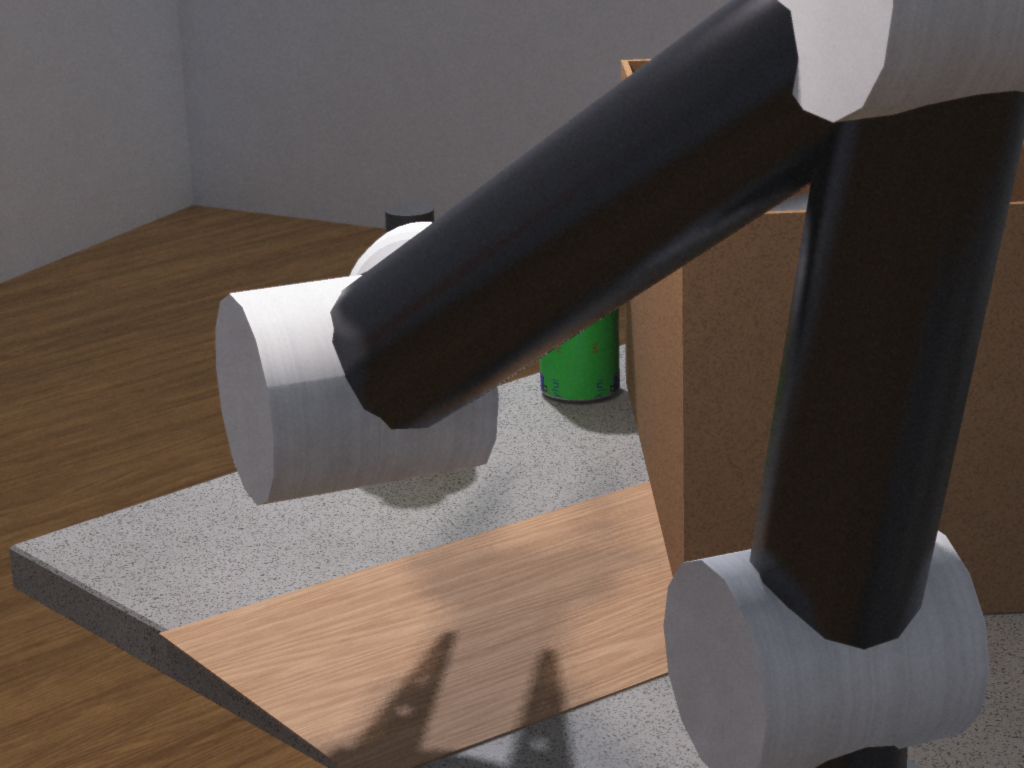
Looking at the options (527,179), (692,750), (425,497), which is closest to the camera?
(527,179)

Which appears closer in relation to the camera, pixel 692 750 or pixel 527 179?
pixel 527 179

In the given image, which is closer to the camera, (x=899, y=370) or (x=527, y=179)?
(x=899, y=370)

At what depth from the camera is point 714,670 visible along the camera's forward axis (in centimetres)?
90.9

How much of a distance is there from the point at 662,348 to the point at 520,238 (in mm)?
401

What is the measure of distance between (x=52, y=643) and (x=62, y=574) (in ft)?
6.28

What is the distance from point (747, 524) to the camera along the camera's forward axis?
1.18 m

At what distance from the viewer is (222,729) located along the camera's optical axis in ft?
9.50

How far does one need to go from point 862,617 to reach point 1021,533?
0.33 meters

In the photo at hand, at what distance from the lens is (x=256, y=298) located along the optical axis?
0.96m

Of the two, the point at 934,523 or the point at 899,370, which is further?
the point at 934,523

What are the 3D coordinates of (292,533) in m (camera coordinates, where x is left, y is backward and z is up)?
(0.127, -1.327, -0.086)

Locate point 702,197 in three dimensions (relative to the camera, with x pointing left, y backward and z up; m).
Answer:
(-0.068, -0.816, 0.066)

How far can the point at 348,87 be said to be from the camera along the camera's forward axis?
500.9cm

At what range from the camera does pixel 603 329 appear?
150.0 centimetres

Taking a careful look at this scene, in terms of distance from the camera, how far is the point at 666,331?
1228 millimetres

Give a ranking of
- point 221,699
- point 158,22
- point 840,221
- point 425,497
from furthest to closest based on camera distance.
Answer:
1. point 158,22
2. point 425,497
3. point 221,699
4. point 840,221

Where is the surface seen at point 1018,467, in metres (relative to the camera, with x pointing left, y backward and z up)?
(-0.258, -1.169, -0.043)

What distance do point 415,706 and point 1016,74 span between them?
1.641ft

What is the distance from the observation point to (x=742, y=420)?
115.6 centimetres

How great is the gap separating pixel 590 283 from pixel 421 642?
1.221ft

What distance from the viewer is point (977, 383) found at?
1.15 meters

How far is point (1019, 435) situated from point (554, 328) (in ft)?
1.21
